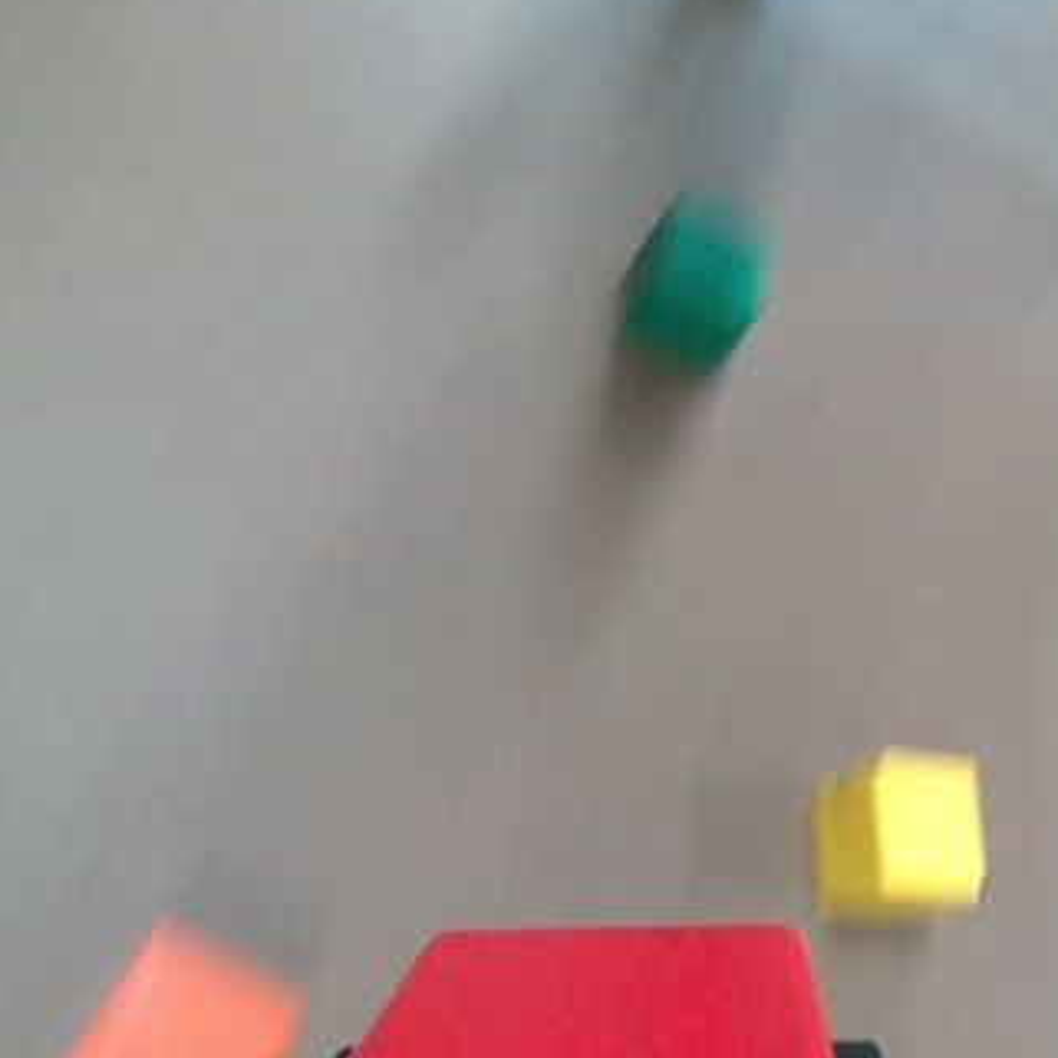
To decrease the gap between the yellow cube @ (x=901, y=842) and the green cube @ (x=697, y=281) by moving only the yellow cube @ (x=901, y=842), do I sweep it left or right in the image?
left

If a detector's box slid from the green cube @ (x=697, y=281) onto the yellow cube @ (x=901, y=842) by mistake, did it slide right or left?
right

